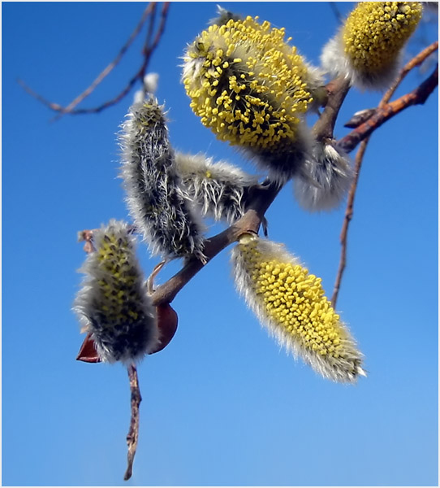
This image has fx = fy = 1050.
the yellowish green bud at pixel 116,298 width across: 12 mm
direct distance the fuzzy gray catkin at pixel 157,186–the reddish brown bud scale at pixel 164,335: 26 mm
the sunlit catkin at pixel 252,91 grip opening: 22 mm
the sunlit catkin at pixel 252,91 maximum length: 31 mm
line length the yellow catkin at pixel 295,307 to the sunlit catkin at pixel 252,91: 40 mm
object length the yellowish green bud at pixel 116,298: 22 mm
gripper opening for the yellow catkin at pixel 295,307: 12 mm
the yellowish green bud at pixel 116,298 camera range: 169 mm
